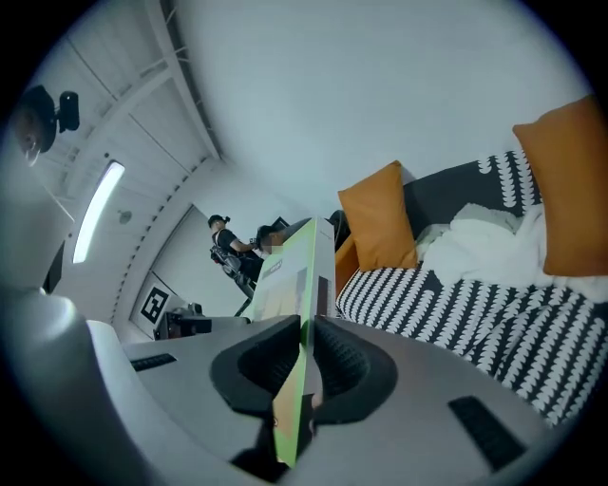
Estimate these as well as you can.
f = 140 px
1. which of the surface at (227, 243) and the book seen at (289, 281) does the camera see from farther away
My answer is the surface at (227, 243).
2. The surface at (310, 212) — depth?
The surface at (310, 212) sits about 6.4 ft away.
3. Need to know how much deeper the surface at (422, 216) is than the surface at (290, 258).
The gap is 1.4 ft.
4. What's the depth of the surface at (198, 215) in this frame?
8.4 ft from the camera.
